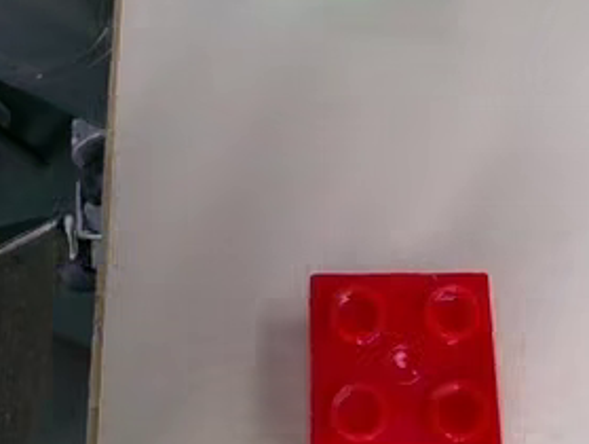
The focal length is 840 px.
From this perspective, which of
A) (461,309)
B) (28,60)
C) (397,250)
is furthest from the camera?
(28,60)

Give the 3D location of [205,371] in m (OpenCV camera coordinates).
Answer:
(-0.018, 0.030, 0.170)

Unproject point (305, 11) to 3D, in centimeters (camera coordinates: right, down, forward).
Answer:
(0.3, -5.1, 20.2)

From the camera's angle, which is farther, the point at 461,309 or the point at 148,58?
the point at 148,58

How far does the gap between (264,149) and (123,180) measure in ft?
0.106

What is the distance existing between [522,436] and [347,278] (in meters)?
0.053

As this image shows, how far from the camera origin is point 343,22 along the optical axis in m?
0.201

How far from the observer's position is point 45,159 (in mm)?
903

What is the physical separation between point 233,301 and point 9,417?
9.5cm

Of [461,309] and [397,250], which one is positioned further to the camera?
[397,250]

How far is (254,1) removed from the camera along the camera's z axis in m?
0.203

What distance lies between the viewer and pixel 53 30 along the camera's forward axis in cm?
41.7

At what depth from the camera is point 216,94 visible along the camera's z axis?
19.4 cm

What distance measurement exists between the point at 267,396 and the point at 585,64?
0.109 metres

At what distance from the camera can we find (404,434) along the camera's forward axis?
0.132 m

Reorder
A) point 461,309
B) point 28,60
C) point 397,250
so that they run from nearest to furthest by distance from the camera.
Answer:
1. point 461,309
2. point 397,250
3. point 28,60

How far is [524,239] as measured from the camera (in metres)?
0.180

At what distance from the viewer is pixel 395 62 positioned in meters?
0.197

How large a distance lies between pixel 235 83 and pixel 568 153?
7.9 centimetres

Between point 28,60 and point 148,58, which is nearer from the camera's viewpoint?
point 148,58

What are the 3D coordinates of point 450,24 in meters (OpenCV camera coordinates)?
(0.038, -0.048, 0.201)

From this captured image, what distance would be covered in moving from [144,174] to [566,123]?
3.83 inches

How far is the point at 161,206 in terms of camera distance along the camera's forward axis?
0.599 feet
